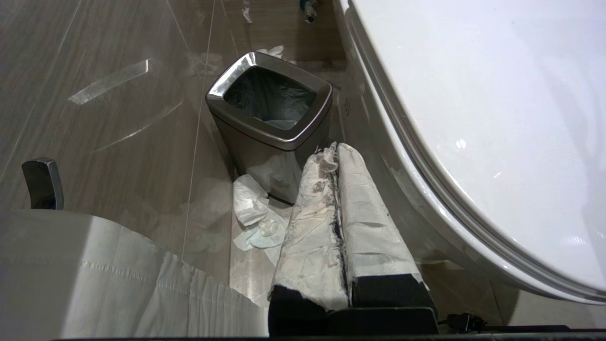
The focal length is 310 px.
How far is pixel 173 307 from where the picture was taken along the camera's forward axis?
220mm

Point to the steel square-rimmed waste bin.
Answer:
[270,109]
